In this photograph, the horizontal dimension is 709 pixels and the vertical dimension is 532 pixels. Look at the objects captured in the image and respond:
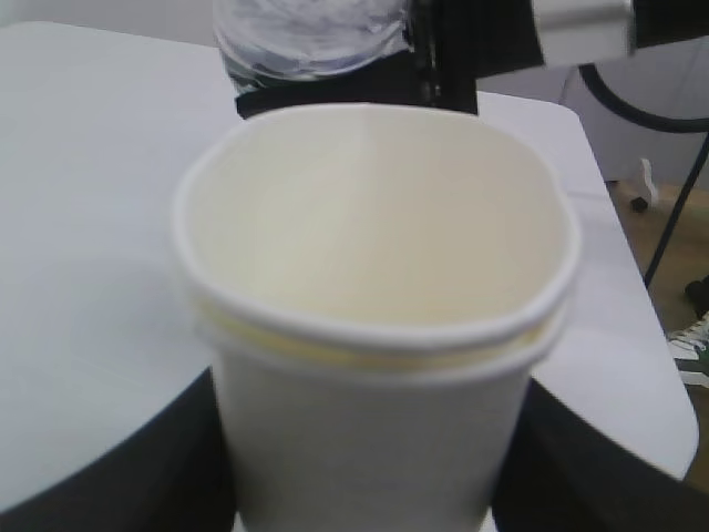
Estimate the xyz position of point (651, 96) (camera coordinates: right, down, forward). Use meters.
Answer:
(0.765, -0.388, 1.416)

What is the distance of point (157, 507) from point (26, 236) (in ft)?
0.895

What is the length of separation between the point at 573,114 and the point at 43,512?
1.779 ft

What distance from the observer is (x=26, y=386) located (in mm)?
217

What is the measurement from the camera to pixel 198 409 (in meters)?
0.087

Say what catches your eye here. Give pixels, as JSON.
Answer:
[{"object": "cup", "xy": [377, 334]}]

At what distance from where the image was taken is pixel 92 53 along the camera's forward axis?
517 mm

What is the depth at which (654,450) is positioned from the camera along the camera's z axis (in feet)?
0.725

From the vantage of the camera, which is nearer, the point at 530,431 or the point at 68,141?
the point at 530,431

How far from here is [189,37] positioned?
0.615 meters

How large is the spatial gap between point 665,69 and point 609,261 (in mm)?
1299

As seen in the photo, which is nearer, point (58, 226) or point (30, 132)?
point (58, 226)

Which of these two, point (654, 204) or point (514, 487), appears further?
point (654, 204)

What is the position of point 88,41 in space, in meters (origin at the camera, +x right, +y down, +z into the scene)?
(-0.264, -0.204, 0.544)

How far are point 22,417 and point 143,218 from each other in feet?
0.447

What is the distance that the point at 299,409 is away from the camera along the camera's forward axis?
7.3 centimetres

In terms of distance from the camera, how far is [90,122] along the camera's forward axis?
0.405 m

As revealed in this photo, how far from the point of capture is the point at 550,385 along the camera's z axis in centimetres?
24.5
